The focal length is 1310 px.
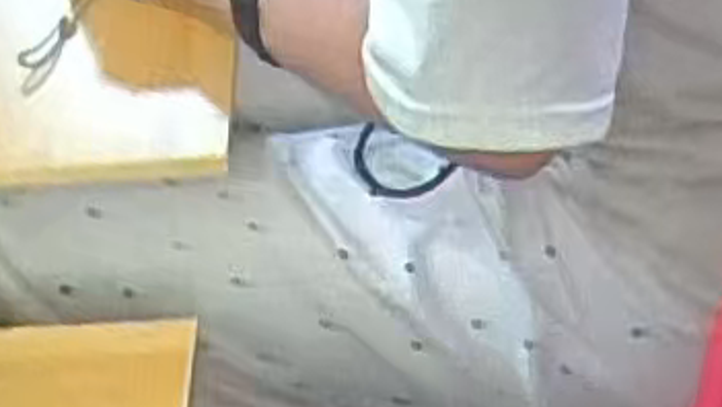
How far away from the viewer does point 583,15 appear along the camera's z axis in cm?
88.3

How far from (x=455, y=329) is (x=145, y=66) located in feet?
0.86

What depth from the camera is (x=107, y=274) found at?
0.72m

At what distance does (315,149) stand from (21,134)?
161mm

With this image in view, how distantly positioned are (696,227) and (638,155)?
47 mm

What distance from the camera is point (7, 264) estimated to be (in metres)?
0.73

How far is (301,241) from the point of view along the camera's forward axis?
2.325 feet

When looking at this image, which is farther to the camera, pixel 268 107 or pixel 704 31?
pixel 268 107

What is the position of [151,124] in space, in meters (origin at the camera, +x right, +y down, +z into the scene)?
(-0.112, -0.042, 0.706)

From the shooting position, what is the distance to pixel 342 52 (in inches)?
28.63

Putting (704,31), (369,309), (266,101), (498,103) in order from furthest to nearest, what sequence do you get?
1. (266,101)
2. (369,309)
3. (704,31)
4. (498,103)

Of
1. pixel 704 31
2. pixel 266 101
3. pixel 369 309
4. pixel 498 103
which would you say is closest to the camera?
pixel 498 103

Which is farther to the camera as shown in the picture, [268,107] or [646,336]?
[268,107]

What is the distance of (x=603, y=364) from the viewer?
68.1cm

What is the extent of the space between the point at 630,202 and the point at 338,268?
15.8cm

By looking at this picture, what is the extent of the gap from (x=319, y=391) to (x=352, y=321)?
0.05 metres

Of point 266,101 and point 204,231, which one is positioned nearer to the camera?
point 204,231

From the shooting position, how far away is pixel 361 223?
70.3cm

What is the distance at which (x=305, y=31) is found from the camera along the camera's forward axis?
71.8cm

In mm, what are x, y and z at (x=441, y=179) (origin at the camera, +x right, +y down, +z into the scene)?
(42, -12, 689)

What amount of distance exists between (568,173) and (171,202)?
0.702ft

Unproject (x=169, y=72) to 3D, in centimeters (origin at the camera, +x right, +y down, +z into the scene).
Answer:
(-11.7, -8.0, 80.7)

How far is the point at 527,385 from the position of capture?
2.280ft
